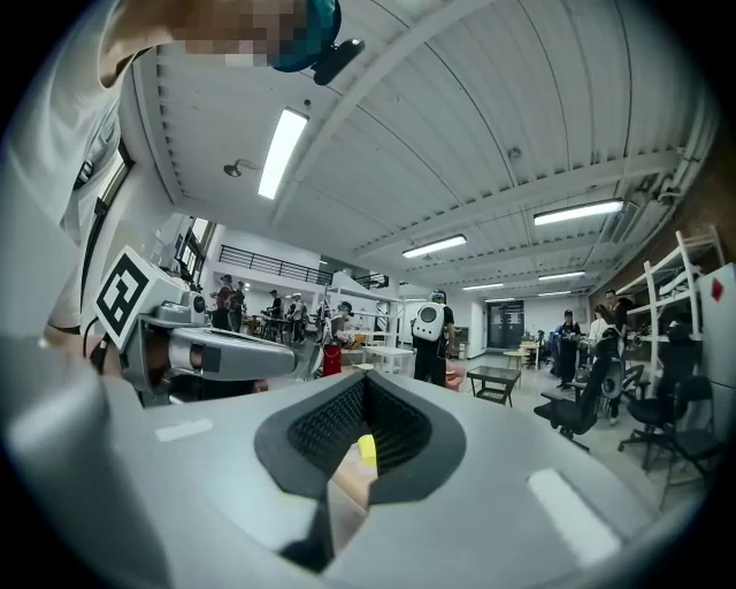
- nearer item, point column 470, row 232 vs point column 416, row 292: point column 470, row 232
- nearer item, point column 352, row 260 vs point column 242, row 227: point column 242, row 227
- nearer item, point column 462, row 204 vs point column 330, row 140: point column 330, row 140
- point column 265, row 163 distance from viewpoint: 4.3 feet
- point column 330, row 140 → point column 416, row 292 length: 16.6 feet
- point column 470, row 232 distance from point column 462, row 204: 3.0 feet
